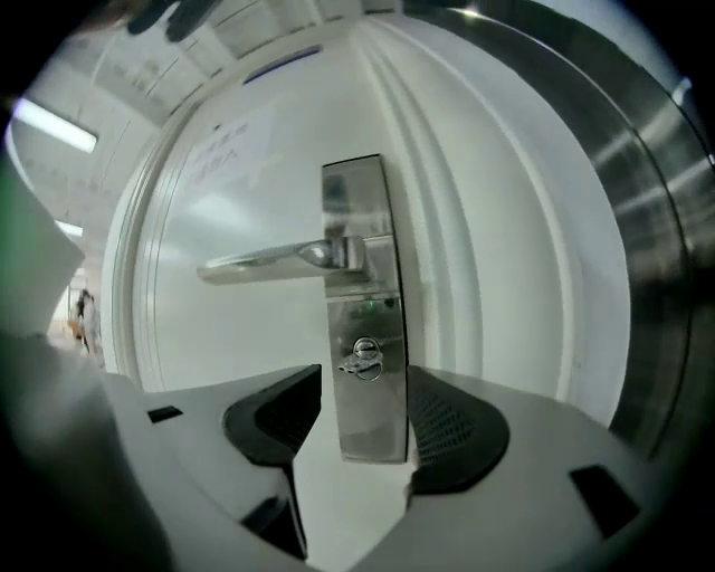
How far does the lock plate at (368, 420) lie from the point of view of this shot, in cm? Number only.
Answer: 13.3
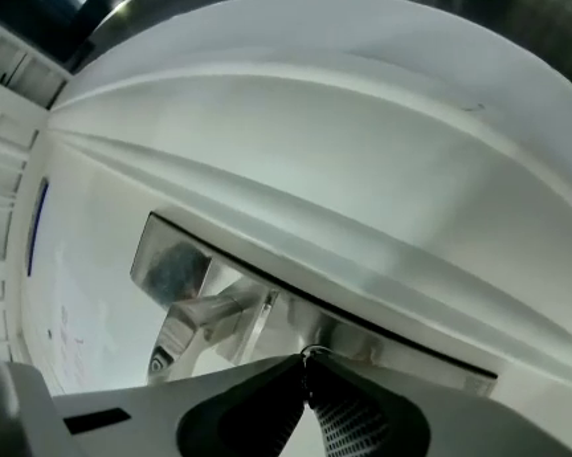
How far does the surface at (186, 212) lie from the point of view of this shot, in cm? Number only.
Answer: 17.5
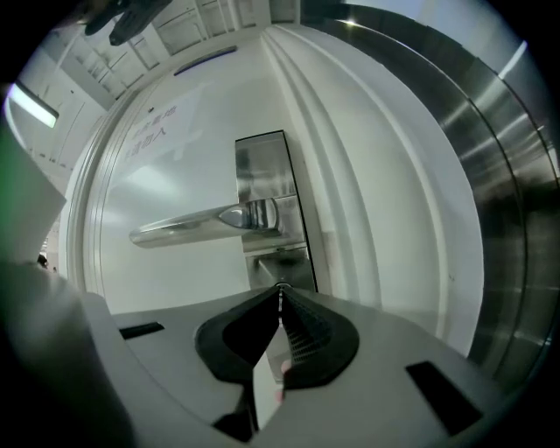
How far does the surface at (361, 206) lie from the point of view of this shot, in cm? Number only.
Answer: 10.5
